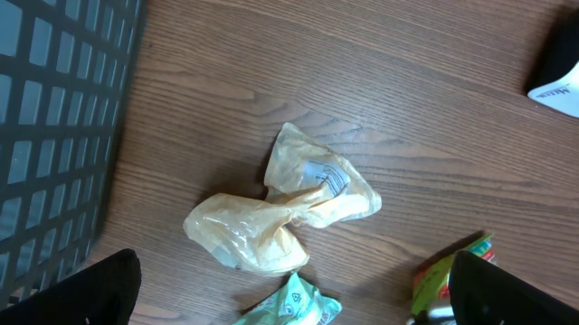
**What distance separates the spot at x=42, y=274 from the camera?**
23.5 centimeters

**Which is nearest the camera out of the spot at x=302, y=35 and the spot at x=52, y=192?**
the spot at x=52, y=192

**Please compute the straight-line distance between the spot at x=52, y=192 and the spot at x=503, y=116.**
47.3 centimeters

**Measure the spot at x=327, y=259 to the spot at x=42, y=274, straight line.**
27.9 centimeters

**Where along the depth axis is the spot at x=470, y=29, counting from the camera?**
34.8 centimeters

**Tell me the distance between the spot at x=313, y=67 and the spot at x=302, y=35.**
3.8 centimeters

